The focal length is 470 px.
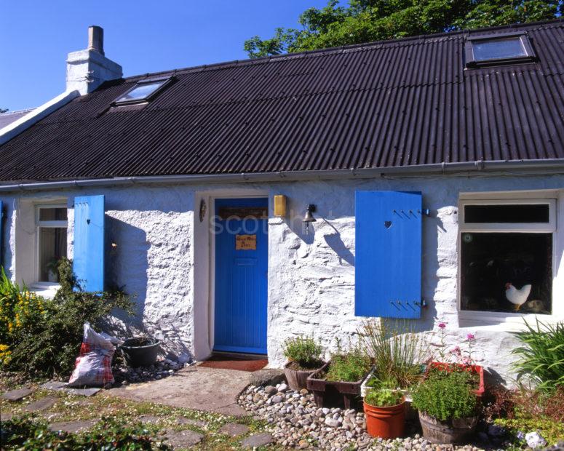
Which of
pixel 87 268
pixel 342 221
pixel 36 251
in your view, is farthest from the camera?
pixel 36 251

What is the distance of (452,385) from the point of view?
13.2 feet

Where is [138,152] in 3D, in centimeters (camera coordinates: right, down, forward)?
(-218, -111, 710)

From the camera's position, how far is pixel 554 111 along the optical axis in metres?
5.52

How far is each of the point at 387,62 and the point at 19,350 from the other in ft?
23.3

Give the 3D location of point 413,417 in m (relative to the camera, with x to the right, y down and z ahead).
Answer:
(1.27, 1.85, 4.52)

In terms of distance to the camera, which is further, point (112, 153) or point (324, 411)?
point (112, 153)

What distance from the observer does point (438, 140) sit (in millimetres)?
5516

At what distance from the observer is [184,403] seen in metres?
5.01

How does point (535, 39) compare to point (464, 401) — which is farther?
point (535, 39)

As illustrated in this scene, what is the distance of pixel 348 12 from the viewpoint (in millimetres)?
16797

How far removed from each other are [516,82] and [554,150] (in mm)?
1935

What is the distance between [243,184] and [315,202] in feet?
3.31

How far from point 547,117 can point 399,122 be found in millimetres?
1694

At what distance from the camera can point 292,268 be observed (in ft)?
19.1

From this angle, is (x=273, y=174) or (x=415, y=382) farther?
(x=273, y=174)

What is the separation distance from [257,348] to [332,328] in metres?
1.43

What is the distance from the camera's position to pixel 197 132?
24.0 ft

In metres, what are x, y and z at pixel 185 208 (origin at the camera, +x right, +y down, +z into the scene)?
(-1.30, -0.23, 6.35)

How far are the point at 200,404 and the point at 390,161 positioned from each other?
340 cm

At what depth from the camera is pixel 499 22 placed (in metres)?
12.5

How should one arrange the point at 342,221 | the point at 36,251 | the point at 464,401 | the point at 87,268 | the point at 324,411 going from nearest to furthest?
1. the point at 464,401
2. the point at 324,411
3. the point at 342,221
4. the point at 87,268
5. the point at 36,251

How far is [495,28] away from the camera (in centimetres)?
823
